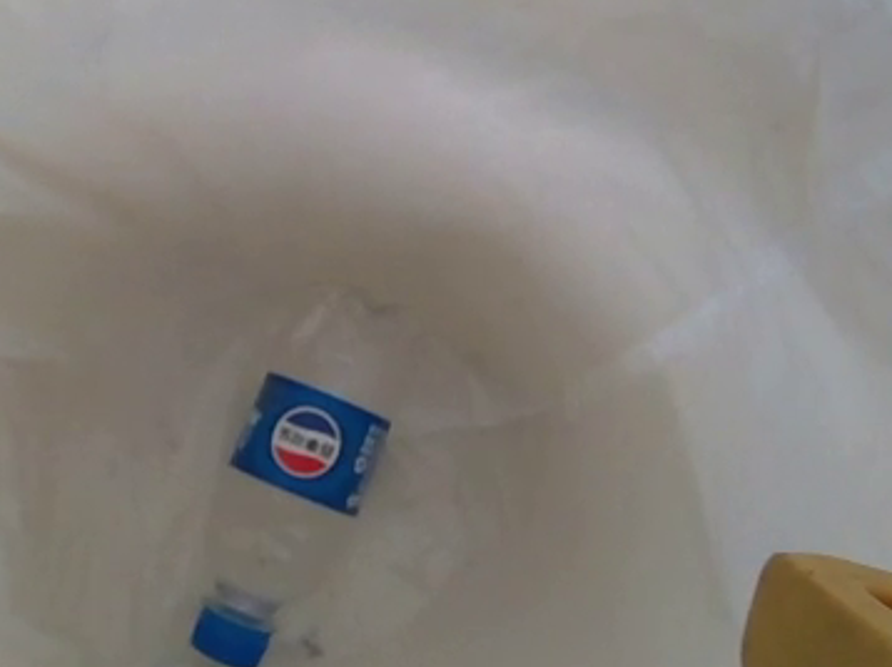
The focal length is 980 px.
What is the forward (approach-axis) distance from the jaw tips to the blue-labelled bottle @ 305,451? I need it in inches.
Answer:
9.5 in.
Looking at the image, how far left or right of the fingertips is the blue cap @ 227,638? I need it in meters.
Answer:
Left 0.033 m.
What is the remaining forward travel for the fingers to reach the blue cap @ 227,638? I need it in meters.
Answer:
0.209 m.
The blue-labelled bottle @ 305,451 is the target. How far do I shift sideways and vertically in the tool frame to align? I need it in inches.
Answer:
Left 0.1 in, down 6.9 in.
